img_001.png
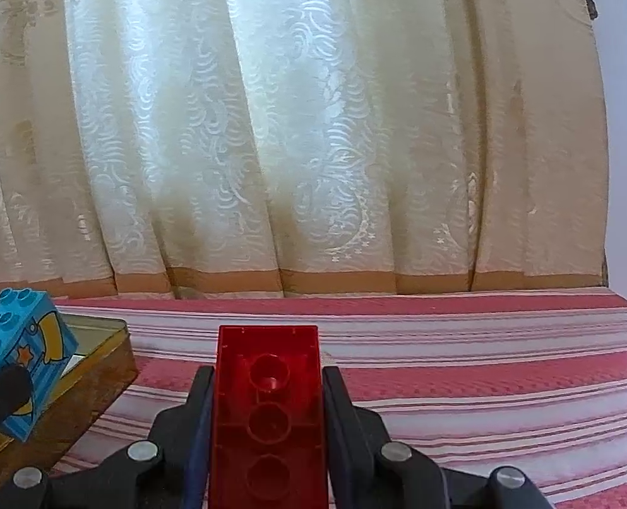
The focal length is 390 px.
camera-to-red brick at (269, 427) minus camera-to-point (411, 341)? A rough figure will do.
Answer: -29cm.
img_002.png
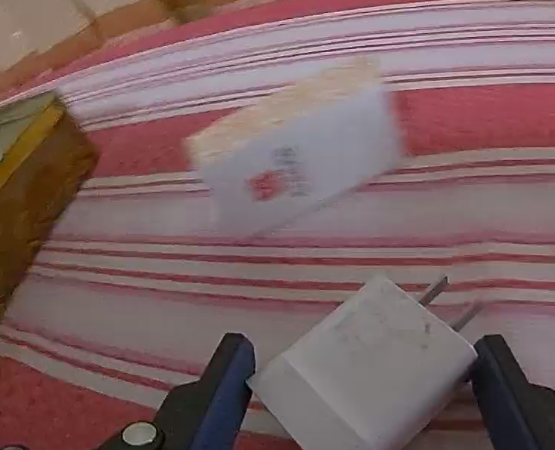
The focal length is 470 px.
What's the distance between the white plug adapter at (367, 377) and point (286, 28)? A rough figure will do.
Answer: 28cm.
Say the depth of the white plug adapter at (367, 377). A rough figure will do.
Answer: 10cm.
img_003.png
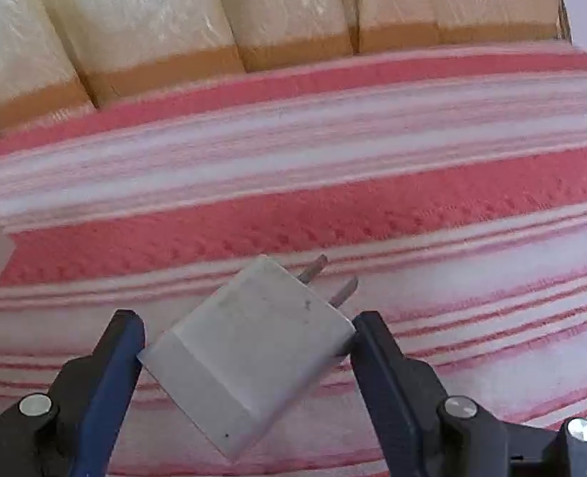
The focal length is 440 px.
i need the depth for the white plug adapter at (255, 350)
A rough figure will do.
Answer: 11cm.
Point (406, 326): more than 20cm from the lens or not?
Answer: No.
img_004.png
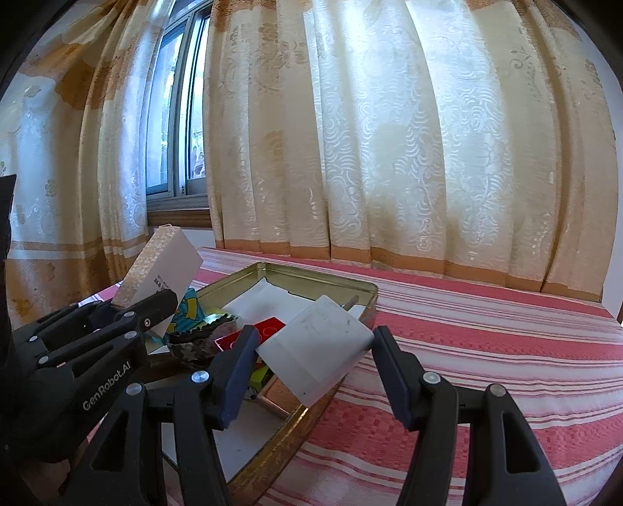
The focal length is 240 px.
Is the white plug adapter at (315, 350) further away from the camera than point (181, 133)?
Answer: No.
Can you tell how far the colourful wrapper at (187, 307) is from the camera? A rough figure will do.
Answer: 23cm.
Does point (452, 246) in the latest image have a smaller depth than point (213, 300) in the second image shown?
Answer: No.
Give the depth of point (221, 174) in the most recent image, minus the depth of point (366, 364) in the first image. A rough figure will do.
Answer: 20cm.
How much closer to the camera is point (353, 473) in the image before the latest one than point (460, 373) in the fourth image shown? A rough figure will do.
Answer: 9cm.
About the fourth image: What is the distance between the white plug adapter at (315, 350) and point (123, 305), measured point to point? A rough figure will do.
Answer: 12cm.
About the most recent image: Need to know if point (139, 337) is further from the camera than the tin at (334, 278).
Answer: No.
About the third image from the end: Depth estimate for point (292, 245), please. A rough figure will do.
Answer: 17cm.
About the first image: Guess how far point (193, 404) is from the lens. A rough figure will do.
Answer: 9cm.
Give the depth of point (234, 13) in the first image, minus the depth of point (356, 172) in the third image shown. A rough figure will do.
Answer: 19cm.
